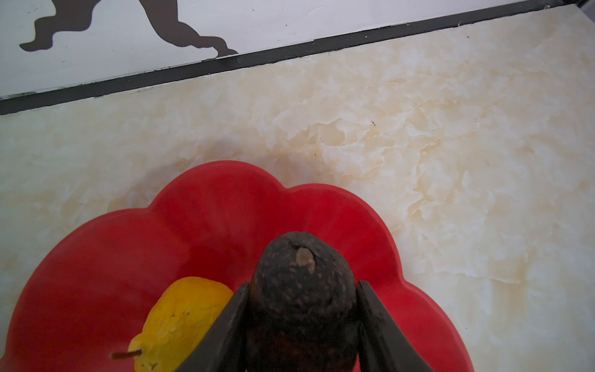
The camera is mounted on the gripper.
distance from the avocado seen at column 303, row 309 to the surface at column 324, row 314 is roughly 0.007 m
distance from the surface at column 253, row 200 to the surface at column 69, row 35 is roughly 0.243 m
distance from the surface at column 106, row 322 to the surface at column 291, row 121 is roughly 0.195 m
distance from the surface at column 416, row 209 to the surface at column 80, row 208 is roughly 0.289 m
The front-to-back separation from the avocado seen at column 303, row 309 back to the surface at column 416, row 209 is 0.123 m.
